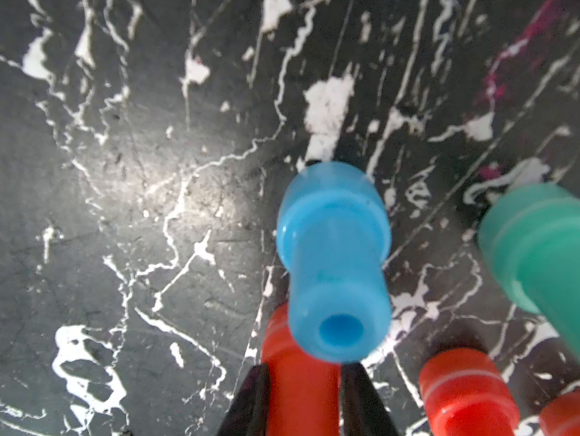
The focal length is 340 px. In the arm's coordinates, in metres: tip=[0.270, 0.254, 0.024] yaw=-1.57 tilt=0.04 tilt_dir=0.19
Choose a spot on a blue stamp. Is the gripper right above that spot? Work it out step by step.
Blue stamp: pixel (334, 257)
Where the gripper would land: (311, 380)
Gap right in the image: about 0.004 m
Gap up in the image: about 0.051 m
Image right, in the arm's axes = (cos(yaw), sin(yaw)) = (cos(-1.57), sin(-1.57)) = (0.001, -1.000)
Image up, in the arm's axes = (-sin(yaw), cos(yaw)) = (1.000, 0.001)
Move = gap right * image right + gap up * image up = 0.004 * (0.001, -1.000) + 0.051 * (1.000, 0.001) = (0.051, -0.004) m
Goal = tip + move = (0.270, 0.254) + (0.051, -0.004) = (0.321, 0.250) m
Length of the move = sqrt(0.051^2 + (-0.004)^2) = 0.051 m
Lined up (within 0.02 m)? 0.051 >= 0.02, so no
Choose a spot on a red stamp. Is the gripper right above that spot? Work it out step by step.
Red stamp: pixel (299, 421)
Where the gripper would land: (311, 380)
Gap right in the image: about -0.002 m
Gap up in the image: about 0.009 m (measured in the arm's xy plane; from this camera angle, the point appears below the landing spot)
Image right, in the arm's axes = (cos(yaw), sin(yaw)) = (cos(-1.57), sin(-1.57)) = (0.001, -1.000)
Image up, in the arm's axes = (-sin(yaw), cos(yaw)) = (1.000, 0.001)
Move = gap right * image right + gap up * image up = -0.002 * (0.001, -1.000) + 0.009 * (1.000, 0.001) = (0.009, 0.002) m
Goal = tip + move = (0.270, 0.254) + (0.009, 0.002) = (0.279, 0.256) m
Length of the move = sqrt(0.009^2 + 0.002^2) = 0.009 m
Lined up (within 0.02 m)? 0.009 < 0.02, so yes
